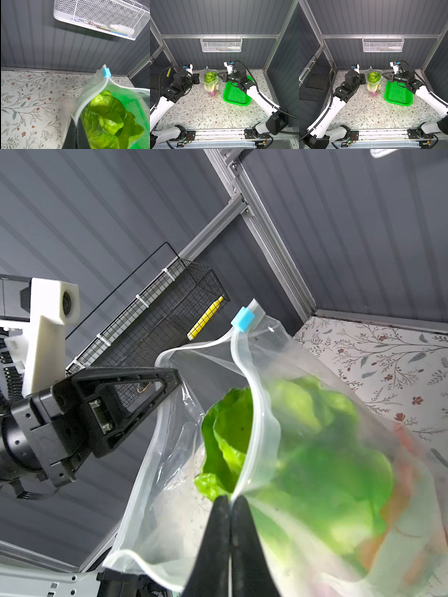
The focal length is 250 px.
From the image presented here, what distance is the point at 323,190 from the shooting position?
1.607 feet

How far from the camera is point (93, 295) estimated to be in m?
0.576

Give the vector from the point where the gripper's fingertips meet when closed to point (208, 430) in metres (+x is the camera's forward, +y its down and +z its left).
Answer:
(0.090, -0.009, 0.013)

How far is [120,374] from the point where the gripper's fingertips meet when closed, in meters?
0.151

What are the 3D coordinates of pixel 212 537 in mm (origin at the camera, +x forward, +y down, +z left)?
(73, 44, 3)

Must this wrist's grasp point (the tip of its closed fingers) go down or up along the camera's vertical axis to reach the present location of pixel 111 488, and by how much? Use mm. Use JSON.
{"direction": "down", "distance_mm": 257}

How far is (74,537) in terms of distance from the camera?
72.1 centimetres

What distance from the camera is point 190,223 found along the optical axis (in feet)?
2.037

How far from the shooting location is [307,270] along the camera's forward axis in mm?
716

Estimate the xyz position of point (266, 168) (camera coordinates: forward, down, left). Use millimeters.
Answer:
(555, -433, -96)

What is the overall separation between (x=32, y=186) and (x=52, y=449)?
1.822 ft

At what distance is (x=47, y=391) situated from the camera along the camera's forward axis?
174 mm

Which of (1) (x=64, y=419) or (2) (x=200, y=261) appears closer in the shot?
(1) (x=64, y=419)

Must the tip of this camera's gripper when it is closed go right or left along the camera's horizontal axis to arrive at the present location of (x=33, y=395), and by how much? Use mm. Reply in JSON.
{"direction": "left", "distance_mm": 130}

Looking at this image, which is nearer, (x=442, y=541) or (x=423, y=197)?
(x=442, y=541)

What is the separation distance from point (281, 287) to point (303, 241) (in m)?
0.162

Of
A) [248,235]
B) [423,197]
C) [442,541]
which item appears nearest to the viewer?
[442,541]

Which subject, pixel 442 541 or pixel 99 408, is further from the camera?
pixel 442 541

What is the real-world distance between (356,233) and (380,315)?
219 mm

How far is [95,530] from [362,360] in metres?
0.836

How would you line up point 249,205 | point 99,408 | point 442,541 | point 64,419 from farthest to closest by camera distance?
point 249,205
point 442,541
point 99,408
point 64,419

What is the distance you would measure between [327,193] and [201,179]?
304 millimetres

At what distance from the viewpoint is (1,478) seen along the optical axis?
206mm

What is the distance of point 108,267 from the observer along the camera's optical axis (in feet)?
1.881

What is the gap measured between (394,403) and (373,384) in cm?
5.9

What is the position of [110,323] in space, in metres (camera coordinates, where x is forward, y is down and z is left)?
(0.587, -0.108, 0.261)

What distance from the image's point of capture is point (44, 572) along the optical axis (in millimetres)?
407
